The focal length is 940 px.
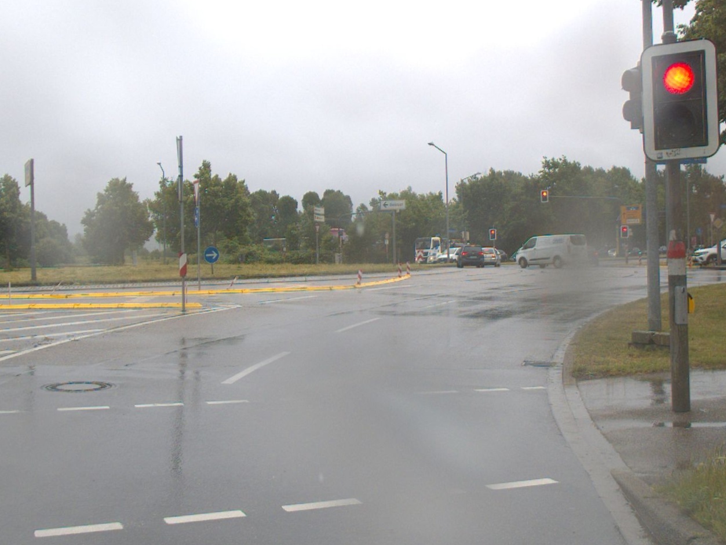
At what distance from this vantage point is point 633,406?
8.85 m

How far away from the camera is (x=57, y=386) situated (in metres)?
9.82

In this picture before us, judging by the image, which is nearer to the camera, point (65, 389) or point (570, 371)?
point (65, 389)

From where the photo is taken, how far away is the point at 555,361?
488 inches

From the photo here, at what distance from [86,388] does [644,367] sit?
6.37 metres

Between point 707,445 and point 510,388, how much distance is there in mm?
3258

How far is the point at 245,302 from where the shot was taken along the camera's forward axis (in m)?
23.0

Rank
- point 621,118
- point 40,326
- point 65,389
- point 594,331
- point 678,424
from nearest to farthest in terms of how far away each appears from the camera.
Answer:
1. point 678,424
2. point 621,118
3. point 65,389
4. point 594,331
5. point 40,326

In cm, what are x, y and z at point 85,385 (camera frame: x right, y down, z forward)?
(-295, 114, 992)

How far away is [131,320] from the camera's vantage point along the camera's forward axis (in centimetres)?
1804

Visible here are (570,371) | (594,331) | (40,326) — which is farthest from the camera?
(40,326)

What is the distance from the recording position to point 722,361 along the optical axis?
11570 mm

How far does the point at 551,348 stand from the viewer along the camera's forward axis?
13926 millimetres

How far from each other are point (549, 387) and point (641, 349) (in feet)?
8.64

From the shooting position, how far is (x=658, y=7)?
28.1ft

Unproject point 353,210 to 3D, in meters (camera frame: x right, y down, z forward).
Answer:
(-0.49, -2.86, 45.46)

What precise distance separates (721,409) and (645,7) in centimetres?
355

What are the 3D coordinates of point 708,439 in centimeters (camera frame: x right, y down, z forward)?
(271, 125, 744)

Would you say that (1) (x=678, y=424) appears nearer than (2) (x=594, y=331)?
Yes

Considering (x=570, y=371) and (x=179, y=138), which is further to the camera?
(x=179, y=138)

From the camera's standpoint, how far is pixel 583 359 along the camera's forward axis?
11.8 m

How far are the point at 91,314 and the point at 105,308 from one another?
1777 mm

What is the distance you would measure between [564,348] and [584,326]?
5.09 ft
